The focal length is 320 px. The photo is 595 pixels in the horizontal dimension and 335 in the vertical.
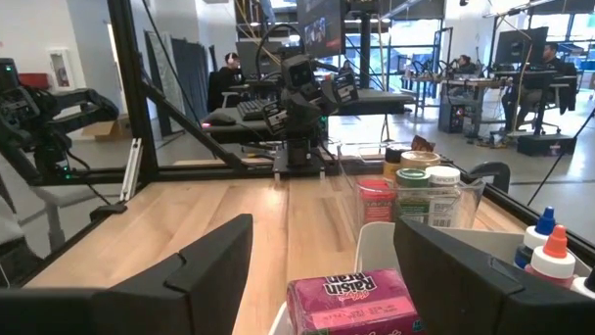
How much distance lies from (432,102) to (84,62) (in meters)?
5.02

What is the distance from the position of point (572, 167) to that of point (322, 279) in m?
4.28

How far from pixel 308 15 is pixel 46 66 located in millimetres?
4342

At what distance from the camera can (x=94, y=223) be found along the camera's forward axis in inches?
21.99

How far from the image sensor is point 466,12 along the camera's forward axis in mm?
4389

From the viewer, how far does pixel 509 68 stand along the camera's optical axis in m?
4.13

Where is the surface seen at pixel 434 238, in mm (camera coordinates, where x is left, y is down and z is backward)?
(-36, 19, -83)

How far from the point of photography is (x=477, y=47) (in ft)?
14.60

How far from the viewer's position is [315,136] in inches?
30.46

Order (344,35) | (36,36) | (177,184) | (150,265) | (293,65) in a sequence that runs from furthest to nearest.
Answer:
(36,36) → (344,35) → (177,184) → (293,65) → (150,265)

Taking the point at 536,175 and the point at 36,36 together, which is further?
the point at 36,36

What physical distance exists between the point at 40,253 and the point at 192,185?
0.30m

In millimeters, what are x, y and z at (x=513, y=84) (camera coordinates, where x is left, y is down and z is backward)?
(-2795, -1070, -4073)

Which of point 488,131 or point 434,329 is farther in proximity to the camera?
point 488,131

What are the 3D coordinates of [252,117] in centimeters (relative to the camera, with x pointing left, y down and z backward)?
(16.5, -18.7, -118.7)

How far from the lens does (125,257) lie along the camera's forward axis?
17.83 inches

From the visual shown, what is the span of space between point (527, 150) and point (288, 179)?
13.782 ft

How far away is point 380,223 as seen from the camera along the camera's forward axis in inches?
13.84

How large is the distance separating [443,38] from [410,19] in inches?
21.78

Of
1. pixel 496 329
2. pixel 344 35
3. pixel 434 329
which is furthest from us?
pixel 344 35

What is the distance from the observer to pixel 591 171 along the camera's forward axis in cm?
317.0

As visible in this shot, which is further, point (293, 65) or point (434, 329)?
point (293, 65)

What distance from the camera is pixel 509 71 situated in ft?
13.33
